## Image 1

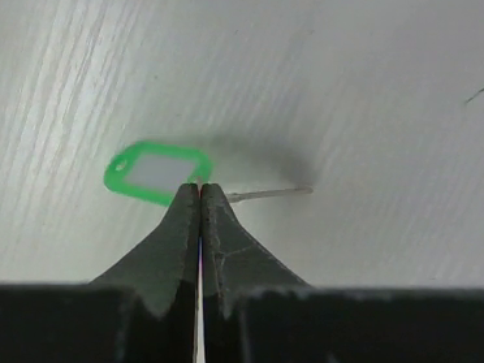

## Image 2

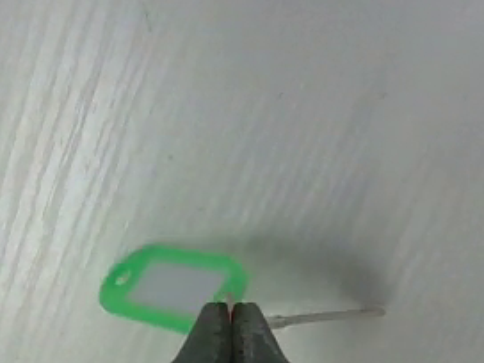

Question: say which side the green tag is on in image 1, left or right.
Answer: left

